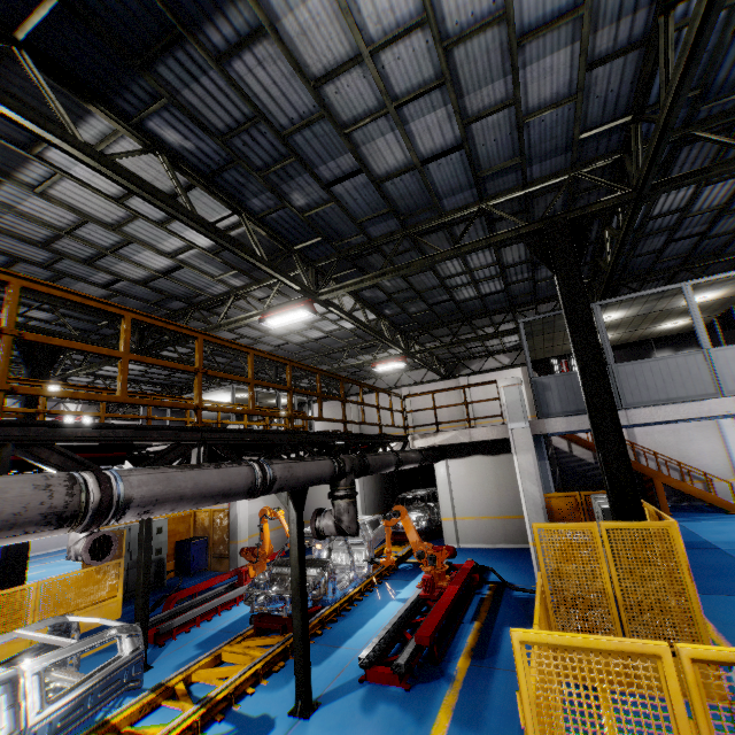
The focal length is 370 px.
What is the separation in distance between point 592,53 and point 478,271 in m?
6.72

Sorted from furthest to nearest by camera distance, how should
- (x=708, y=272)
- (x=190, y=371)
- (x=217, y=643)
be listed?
1. (x=708, y=272)
2. (x=217, y=643)
3. (x=190, y=371)

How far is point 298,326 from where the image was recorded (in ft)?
50.3

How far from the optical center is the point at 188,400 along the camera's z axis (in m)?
9.38

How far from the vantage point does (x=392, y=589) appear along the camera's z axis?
33.6 ft

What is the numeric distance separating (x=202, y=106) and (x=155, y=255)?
4.86m

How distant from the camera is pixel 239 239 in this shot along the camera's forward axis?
9.17 meters

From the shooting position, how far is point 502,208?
8977mm

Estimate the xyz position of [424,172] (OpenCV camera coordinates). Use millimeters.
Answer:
(1164, -3985, 7523)

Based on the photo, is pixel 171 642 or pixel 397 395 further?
pixel 397 395

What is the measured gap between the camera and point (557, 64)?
5.67 m

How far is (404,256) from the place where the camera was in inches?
422

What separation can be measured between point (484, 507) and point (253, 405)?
36.7 ft

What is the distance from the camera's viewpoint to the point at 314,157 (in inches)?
274

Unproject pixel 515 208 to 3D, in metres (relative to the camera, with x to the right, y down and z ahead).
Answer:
(3.62, -3.91, 9.02)

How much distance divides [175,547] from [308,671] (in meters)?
10.8

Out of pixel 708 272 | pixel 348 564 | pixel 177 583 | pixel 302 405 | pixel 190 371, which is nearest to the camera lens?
pixel 190 371

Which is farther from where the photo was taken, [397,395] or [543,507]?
[397,395]

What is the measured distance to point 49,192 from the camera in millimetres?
7152

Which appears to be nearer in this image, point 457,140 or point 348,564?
point 457,140

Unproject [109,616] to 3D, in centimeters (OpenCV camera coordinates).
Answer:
(-699, 674, 996)

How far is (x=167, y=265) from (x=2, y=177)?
3625 millimetres

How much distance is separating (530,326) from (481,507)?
700 cm
